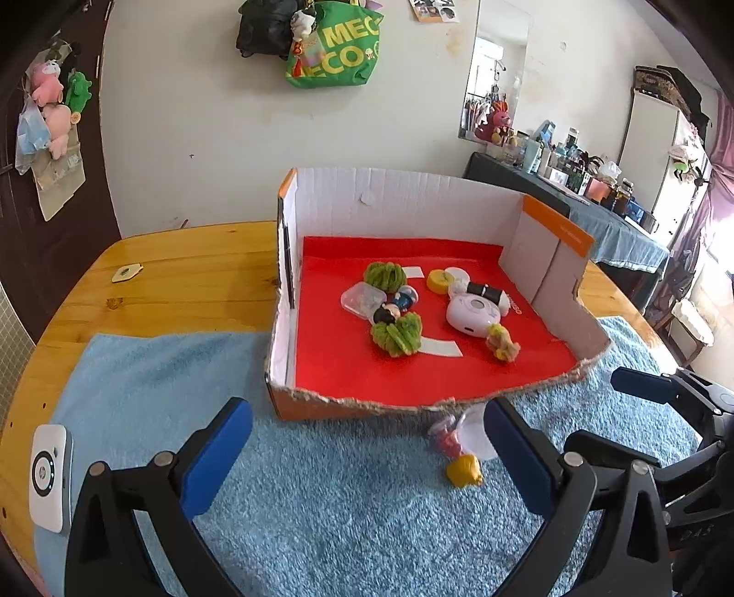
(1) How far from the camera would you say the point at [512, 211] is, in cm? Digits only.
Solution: 30.0
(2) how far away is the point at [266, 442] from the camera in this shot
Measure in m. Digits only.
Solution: 0.159
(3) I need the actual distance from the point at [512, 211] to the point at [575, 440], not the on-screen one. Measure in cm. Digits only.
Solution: 29.1
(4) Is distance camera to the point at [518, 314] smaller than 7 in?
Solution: No.
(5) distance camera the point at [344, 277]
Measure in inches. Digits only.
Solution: 11.5
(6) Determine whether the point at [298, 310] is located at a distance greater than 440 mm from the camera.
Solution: No.
